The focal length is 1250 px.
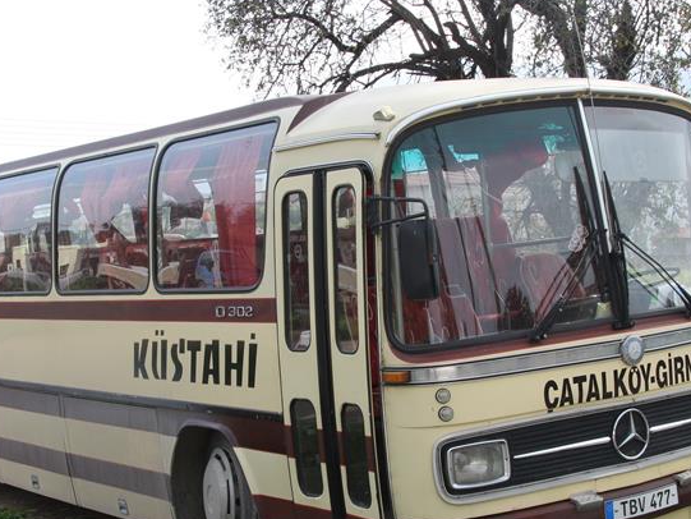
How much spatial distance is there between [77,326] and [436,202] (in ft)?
13.8

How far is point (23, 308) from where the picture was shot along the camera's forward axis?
10617 mm

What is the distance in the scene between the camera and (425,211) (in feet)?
20.9

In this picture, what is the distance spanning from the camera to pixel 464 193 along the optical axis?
6.61 metres

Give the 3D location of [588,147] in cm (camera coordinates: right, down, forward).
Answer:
(135, -62, 699)

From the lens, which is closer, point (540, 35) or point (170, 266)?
point (170, 266)

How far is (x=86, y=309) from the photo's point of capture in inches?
380

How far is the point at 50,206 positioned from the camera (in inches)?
410

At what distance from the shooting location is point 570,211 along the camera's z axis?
6818 millimetres

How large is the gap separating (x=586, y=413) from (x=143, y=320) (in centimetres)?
351

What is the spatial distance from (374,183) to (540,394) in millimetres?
1403

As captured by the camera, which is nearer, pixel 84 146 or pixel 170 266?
pixel 170 266

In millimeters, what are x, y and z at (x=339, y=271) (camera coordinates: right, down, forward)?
(-35, 67, 6837)

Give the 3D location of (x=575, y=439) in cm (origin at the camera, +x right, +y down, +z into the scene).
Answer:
(122, 95, 663)

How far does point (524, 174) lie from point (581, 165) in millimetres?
384

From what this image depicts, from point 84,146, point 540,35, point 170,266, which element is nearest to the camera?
point 170,266

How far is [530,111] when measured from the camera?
6930 mm

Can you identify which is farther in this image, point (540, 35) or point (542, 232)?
point (540, 35)

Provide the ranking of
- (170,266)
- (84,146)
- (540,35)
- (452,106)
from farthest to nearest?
(540,35) → (84,146) → (170,266) → (452,106)

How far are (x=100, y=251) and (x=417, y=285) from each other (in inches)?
158

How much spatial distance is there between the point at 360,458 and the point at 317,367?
60 cm

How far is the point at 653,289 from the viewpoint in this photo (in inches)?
278

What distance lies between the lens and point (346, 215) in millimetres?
6799
